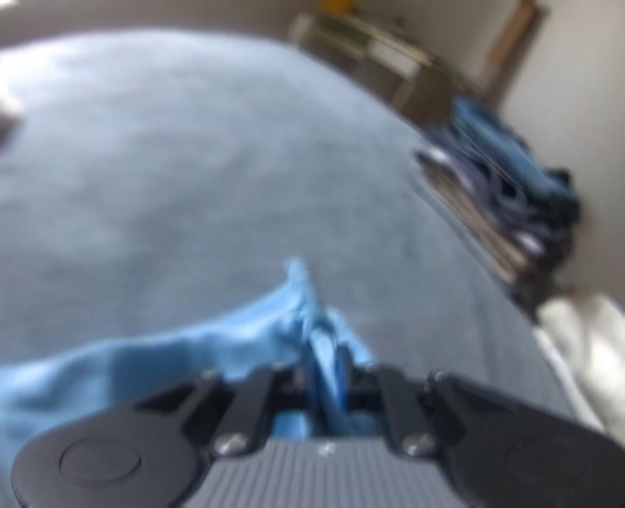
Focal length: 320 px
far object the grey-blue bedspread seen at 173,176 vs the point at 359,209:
the point at 359,209
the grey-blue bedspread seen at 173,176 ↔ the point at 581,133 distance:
164.2 cm
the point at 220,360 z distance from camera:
14.0 cm
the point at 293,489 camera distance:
4.7 cm
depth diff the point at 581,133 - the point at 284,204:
71.8 cm
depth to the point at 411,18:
143.8 cm
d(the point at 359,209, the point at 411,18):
182.2 cm
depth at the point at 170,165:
27.1 cm
